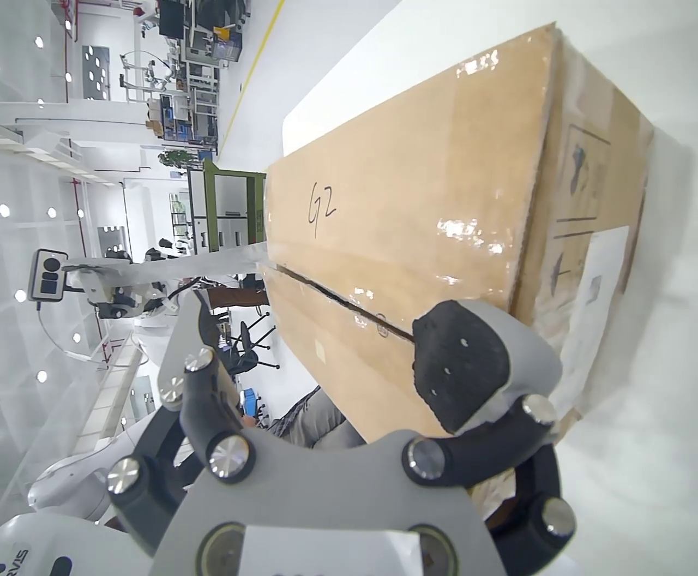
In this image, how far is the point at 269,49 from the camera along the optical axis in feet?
9.230

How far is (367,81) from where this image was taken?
39.7 cm

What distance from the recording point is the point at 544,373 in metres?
0.069

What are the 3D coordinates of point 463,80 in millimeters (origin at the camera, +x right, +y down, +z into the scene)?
(51, -82, 101)

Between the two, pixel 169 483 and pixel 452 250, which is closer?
pixel 169 483

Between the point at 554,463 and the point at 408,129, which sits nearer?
the point at 554,463

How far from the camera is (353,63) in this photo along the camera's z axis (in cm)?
42.3

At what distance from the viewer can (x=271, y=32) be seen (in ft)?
8.937

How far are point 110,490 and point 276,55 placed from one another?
11.893 ft

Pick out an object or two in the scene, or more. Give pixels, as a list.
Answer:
- tape [217,260]

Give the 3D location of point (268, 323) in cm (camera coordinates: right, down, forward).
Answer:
(-102.9, 63.8, 373.4)

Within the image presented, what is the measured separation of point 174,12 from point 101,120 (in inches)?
122.88

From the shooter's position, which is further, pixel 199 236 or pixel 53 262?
pixel 199 236

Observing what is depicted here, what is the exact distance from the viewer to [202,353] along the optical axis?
8.4 centimetres

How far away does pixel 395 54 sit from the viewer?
1.097ft

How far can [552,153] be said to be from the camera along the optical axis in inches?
3.24

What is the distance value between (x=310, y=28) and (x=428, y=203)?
275.2cm

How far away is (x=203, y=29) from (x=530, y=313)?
5.569 meters
